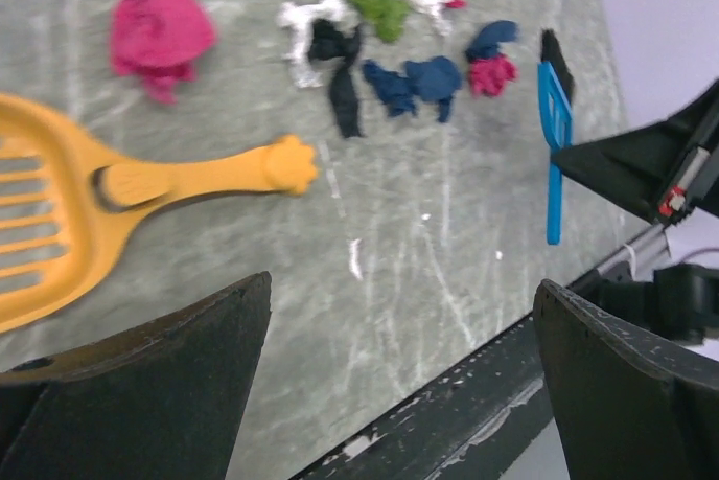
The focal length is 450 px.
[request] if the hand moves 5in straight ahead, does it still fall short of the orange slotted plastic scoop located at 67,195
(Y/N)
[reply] N.
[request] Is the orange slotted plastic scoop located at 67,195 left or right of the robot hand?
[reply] Pretty sure it's left.
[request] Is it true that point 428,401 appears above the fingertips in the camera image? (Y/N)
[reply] N.
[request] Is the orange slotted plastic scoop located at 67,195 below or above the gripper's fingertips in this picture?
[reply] In the picture, the orange slotted plastic scoop located at 67,195 is above the gripper's fingertips.
